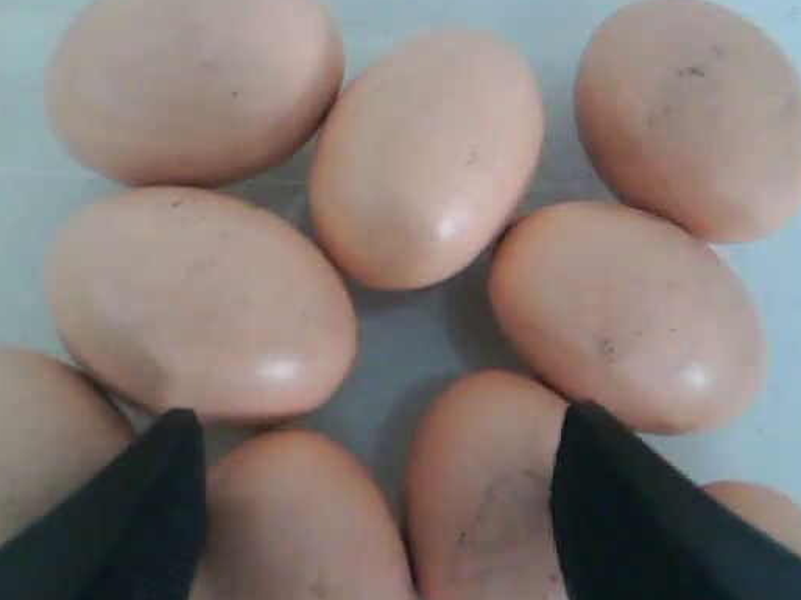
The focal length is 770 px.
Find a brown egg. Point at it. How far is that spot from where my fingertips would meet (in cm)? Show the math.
Where the fingertips would meet: pixel (386, 462), depth ≈ 12.0 cm
Brown egg: pixel (695, 119), depth ≈ 13.9 cm
Ahead = object depth - fingertip depth = 13.9 - 12.0 = 1.9 cm
Right of the fingertips ≈ 5.5 cm
Down from the fingertips ≈ -5.7 cm
Total distance = sqrt(ahead^2 + right^2 + down^2) = sqrt(1.9^2 + 5.5^2 + (-5.7)^2) = 8.1 cm
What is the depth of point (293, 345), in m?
0.122
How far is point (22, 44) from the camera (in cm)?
17.5
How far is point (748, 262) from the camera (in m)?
0.182
